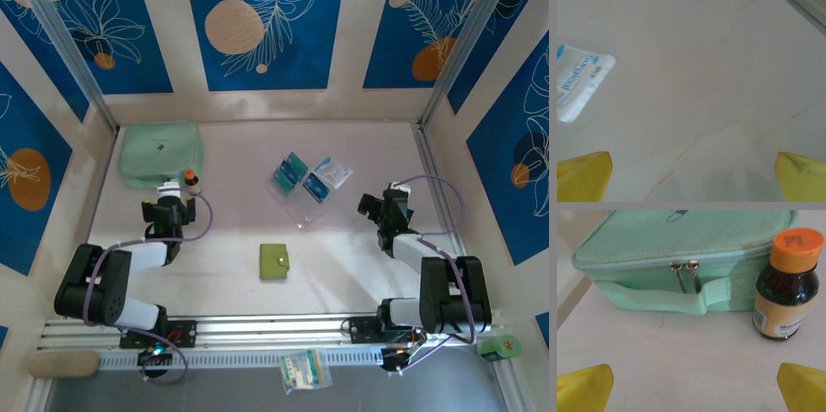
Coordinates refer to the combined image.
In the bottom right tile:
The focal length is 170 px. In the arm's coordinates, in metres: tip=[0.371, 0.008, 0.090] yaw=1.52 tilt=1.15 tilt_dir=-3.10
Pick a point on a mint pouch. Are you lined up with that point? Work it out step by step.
Mint pouch: pixel (683, 247)
Where the gripper would land, going straight down: (712, 400)
Error right in the image ≈ -0.006 m
Error up in the image ≈ 0.109 m
Image right, in the arm's axes = (cos(yaw), sin(yaw)) = (cos(1.52), sin(1.52)) = (0.051, 0.999)
Image up, in the arm's axes = (-sin(yaw), cos(yaw)) = (-0.999, 0.051)
Move = error right × image right + error up × image up = -0.006 × (0.051, 0.999) + 0.109 × (-0.999, 0.051) = (-0.109, 0.000) m
Goal = tip + move = (0.371, 0.008) + (-0.109, 0.000) = (0.262, 0.008) m
Length of the move = √((-0.109)² + 0.000²) = 0.109 m
Lined up (within 0.02 m)? 0.109 ≥ 0.02, so no
